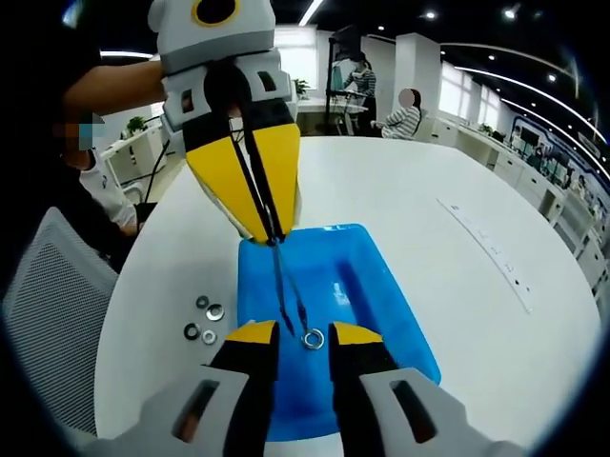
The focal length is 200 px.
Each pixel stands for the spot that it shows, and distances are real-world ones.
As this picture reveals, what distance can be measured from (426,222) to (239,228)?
0.31m

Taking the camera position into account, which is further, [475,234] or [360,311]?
[475,234]

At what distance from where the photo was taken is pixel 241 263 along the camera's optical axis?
16.4 centimetres

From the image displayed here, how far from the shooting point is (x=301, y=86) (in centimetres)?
241.3

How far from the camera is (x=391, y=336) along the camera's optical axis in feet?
0.46

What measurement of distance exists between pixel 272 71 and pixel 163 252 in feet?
0.87

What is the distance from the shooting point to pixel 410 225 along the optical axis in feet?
0.93

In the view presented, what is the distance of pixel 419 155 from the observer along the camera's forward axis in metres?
0.57

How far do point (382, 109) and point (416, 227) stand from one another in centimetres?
442.8

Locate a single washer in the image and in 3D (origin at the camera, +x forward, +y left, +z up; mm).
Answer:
(313, 338), at (159, -6, -93)

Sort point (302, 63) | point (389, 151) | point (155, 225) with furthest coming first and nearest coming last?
point (302, 63)
point (389, 151)
point (155, 225)

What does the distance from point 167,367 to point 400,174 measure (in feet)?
1.76

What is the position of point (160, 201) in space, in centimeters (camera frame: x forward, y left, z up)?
(34.3, 31.1, 6.7)

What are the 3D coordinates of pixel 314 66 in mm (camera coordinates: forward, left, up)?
(3013, -151, 3342)

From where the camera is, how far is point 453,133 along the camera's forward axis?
2063mm

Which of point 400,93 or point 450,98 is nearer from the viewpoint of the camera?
point 400,93

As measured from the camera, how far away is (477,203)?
350mm

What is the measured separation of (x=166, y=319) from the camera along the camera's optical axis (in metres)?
0.16
